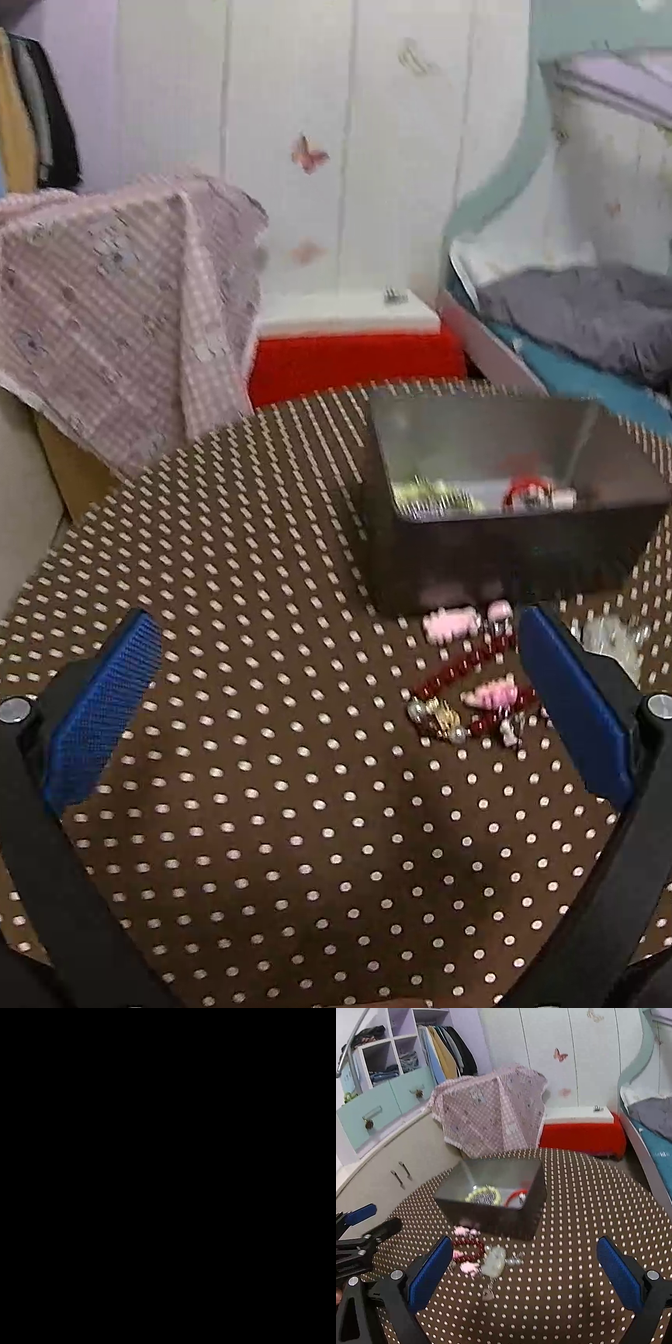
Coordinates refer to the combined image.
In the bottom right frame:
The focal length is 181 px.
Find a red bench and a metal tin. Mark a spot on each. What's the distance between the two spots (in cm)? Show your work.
Red bench: pixel (583, 1134), depth ≈ 129.4 cm
Metal tin: pixel (495, 1213), depth ≈ 20.8 cm
Gap across the image ≈ 65.9 cm
Depth gap = 129.4 − 20.8 = 108.6 cm
Total distance = √(gap across the image² + depth gap²) = √(65.9² + 108.6²) = 127.0 cm
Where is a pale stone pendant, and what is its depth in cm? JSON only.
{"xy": [495, 1258], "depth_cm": 21.0}
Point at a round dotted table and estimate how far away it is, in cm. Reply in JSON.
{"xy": [583, 1289], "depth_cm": 17.0}
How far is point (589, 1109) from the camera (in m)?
1.374
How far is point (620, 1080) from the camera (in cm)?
117.3
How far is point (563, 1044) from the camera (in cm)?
111.0
